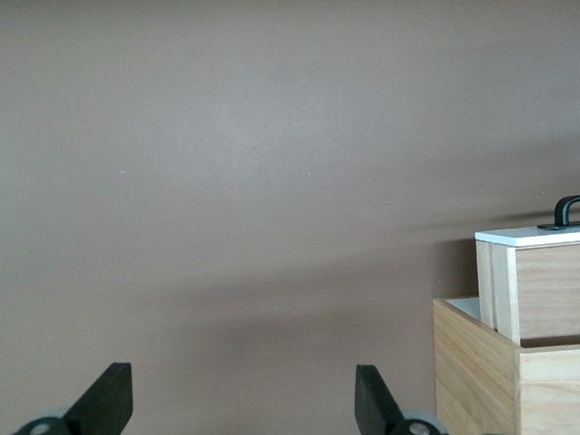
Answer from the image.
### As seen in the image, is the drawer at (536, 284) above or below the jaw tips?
above

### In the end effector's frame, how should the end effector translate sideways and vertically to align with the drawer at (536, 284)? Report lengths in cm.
right: 33.1; down: 2.9

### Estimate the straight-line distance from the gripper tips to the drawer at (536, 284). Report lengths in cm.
44.0

